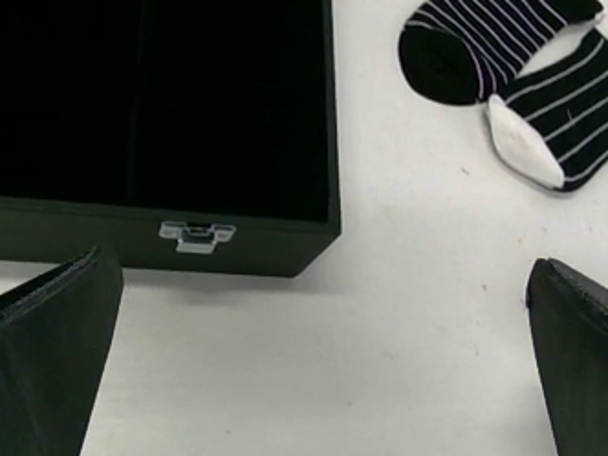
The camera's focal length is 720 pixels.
to line up with the gripper, the sock at [473, 35] should go in the frame to the left.
the depth move for the sock at [473, 35] to reach the latch at [196, 237], relative to the camera, is closer
Carrying the sock at [473, 35] to the latch at [196, 237] means a horizontal move to the left in the frame.
the on-screen vertical direction for getting the sock at [473, 35] to the latch at [196, 237] is down
